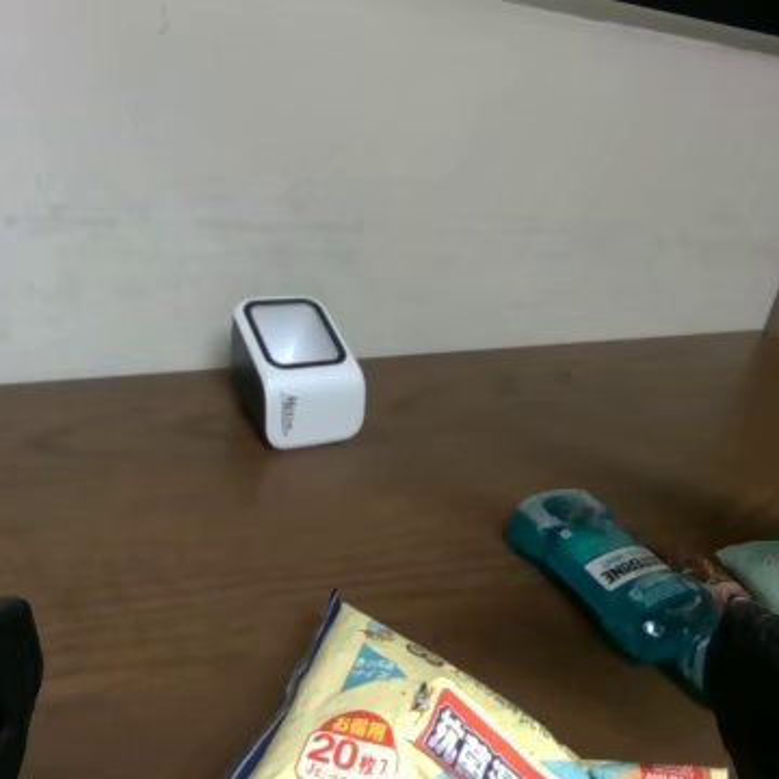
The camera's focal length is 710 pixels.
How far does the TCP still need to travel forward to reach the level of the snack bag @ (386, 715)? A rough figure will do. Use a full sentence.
The forward offset of the snack bag @ (386, 715) from the gripper's fingertips along the gripper's pointing direction is 0.13 m.

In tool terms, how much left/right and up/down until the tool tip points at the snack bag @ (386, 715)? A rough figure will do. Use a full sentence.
The lateral and vertical move bringing the gripper in line with the snack bag @ (386, 715) is 0.01 m right and 0.18 m down.

